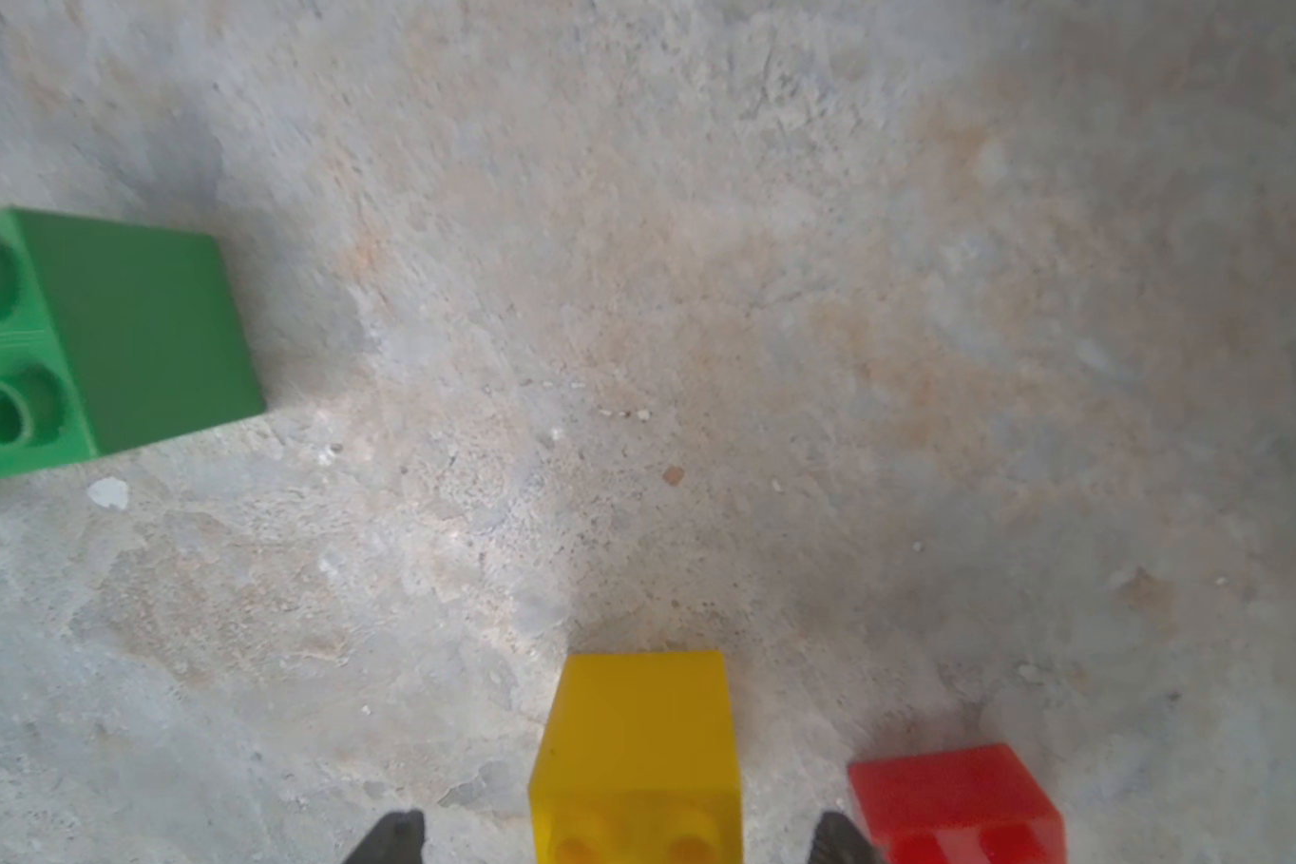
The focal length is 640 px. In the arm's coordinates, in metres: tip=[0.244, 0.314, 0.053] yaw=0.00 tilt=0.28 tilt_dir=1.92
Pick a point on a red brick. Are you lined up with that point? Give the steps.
Red brick: pixel (967, 857)
Spot straight below the gripper: (616, 836)
Offset right in the picture ≈ 0.060 m
Offset up in the picture ≈ -0.016 m
Picture right, in the arm's axes = (cos(yaw), sin(yaw)) = (cos(0.00), sin(0.00)) = (1.000, 0.000)
Picture up, in the arm's axes = (-sin(yaw), cos(yaw)) = (0.000, 1.000)
Move = offset right × picture right + offset up × picture up = 0.060 × (1.000, 0.000) + (-0.016) × (0.000, 1.000) = (0.060, -0.016) m
Goal = tip + move = (0.244, 0.314) + (0.060, -0.016) = (0.304, 0.298) m
Length of the move = √(0.060² + (-0.016)²) = 0.062 m
Lined up (within 0.02 m)? 0.062 ≥ 0.02, so no
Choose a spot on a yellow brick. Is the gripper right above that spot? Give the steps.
Yellow brick: pixel (638, 810)
Spot straight below the gripper: (616, 836)
Offset right in the picture ≈ 0.003 m
Offset up in the picture ≈ 0.006 m
Picture right, in the arm's axes = (cos(yaw), sin(yaw)) = (cos(0.00), sin(0.00)) = (1.000, 0.000)
Picture up, in the arm's axes = (-sin(yaw), cos(yaw)) = (0.000, 1.000)
Move = offset right × picture right + offset up × picture up = 0.003 × (1.000, 0.000) + 0.006 × (0.000, 1.000) = (0.003, 0.006) m
Goal = tip + move = (0.244, 0.314) + (0.003, 0.006) = (0.247, 0.320) m
Length of the move = √(0.003² + 0.006²) = 0.007 m
Lined up (within 0.02 m)? 0.007 < 0.02, so yes
